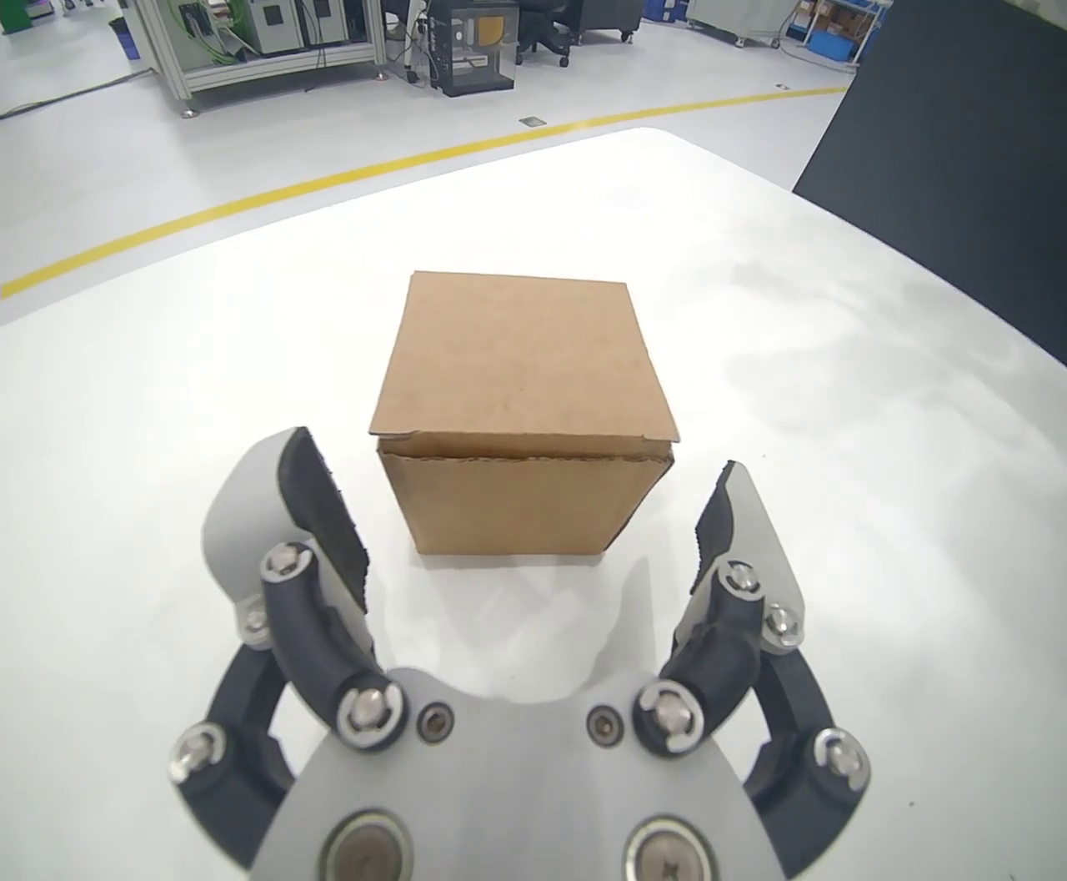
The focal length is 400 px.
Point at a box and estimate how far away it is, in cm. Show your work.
Position in the image: (523, 423)
Edge pixels: (376, 410), (674, 425)
Apparent size = √((674 − 376)² + (425 − 410)²) = 298 px
True size ≈ 8.1 cm
Depth = focal length × true size ÷ apparent size = 400 × 8.1 ÷ 298 = 10.9 cm
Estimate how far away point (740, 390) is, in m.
0.240
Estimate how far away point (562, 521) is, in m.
0.147
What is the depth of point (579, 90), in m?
2.553
